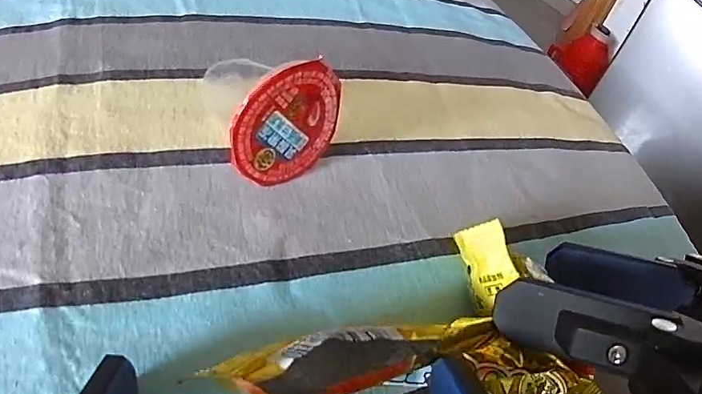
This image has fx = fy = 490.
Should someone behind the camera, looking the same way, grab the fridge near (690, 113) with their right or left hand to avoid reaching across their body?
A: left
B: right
B
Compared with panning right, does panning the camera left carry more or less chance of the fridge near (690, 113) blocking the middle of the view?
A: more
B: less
B
